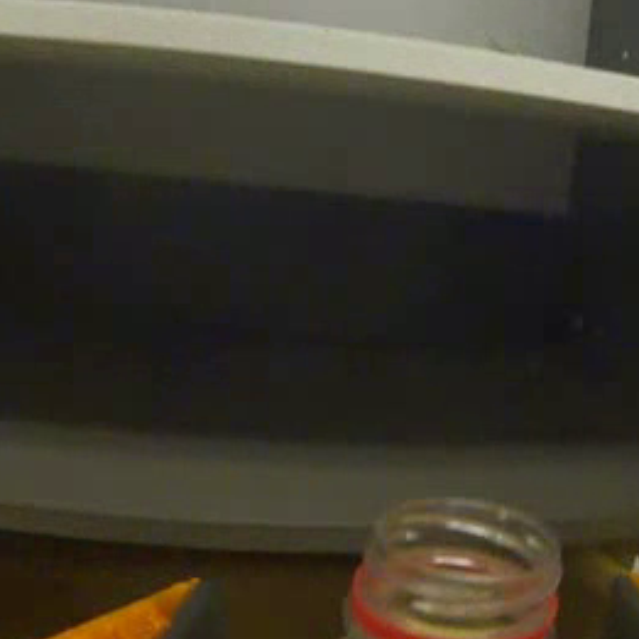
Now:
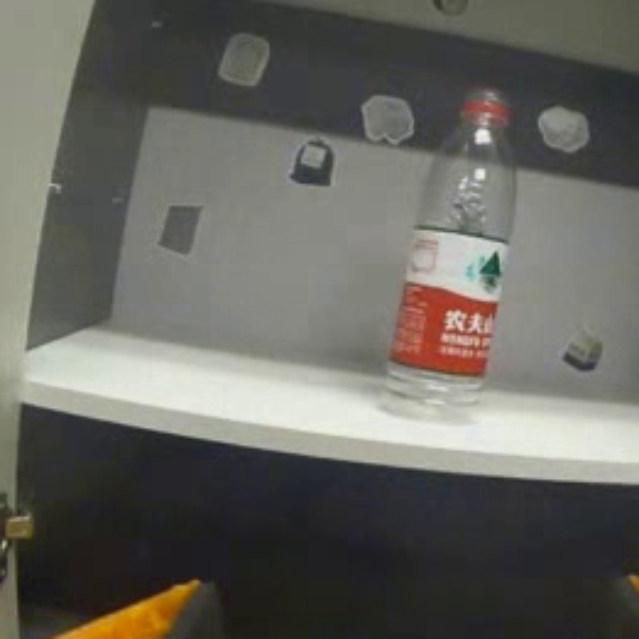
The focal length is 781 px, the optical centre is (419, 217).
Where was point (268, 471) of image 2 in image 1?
[106, 224]
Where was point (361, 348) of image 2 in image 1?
hidden
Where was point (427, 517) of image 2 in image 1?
[309, 284]
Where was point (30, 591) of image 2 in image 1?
out of view
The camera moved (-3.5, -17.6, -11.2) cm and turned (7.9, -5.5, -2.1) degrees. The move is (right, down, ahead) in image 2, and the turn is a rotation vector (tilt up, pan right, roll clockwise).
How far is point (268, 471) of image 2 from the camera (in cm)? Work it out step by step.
Same point in image 1: (106, 224)
Lens distortion: too large to triangulate
Depth by eye ~ 62.4 cm
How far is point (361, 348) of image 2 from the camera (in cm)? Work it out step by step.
Same point in image 1: hidden, so can't triangulate
Depth by eye ~ 67.7 cm
